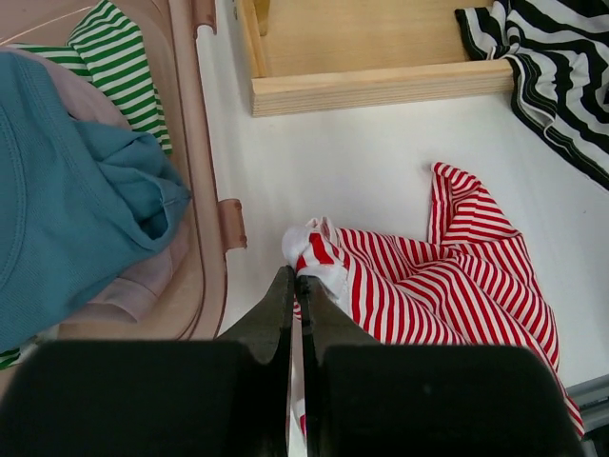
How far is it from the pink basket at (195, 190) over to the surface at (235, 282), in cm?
11.7 cm
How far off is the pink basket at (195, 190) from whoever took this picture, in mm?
287 mm
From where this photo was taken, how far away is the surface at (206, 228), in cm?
27.7 cm
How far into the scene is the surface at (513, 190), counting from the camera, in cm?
44.2 cm
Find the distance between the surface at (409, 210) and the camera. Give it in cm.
41.5 cm
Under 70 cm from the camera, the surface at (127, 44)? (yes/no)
yes
